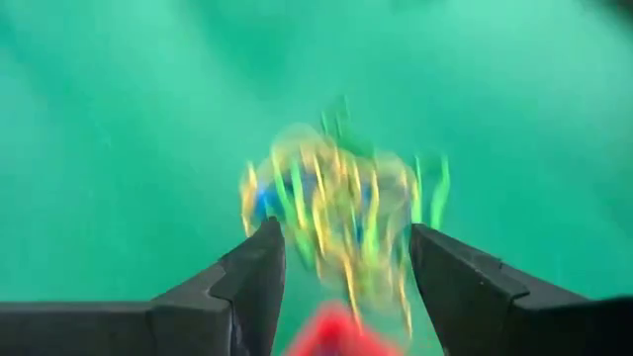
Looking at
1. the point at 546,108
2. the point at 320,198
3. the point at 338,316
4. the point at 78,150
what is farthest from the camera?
the point at 546,108

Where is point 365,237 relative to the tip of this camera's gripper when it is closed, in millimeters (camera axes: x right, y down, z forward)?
(20, 22, 114)

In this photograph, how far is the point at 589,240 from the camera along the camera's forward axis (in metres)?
0.25

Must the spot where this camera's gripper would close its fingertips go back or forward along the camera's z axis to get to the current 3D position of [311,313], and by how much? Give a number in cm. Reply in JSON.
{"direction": "forward", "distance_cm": 10.7}

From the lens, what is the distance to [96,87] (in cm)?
28.4

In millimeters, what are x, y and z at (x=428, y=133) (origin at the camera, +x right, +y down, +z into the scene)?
(94, -40, 281)

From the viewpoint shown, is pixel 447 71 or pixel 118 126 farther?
pixel 447 71

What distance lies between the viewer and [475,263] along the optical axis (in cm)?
7.5

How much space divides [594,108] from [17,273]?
49.2 cm

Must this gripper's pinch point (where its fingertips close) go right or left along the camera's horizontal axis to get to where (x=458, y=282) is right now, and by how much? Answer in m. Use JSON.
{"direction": "right", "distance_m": 0.023}

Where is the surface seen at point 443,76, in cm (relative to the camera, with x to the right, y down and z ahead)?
(11.8, -9.9, 30.8)

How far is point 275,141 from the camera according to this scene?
0.885 feet

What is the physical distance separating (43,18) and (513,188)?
0.47m

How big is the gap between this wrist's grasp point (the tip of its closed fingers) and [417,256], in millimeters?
22

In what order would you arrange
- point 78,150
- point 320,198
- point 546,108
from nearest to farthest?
1. point 320,198
2. point 78,150
3. point 546,108

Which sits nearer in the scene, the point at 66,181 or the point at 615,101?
the point at 66,181

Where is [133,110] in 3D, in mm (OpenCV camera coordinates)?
(-163, -60, 277)

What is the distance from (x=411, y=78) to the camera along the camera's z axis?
0.31 m

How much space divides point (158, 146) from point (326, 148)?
0.14 m

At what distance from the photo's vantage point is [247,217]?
0.24 m

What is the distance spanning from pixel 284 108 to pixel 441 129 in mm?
140

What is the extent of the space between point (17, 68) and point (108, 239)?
197 millimetres

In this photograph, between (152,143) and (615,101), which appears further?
(615,101)

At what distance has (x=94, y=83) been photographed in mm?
286

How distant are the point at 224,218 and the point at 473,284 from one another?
201 mm

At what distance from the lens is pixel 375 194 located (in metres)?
0.24

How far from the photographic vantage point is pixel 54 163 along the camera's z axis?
25.3 centimetres
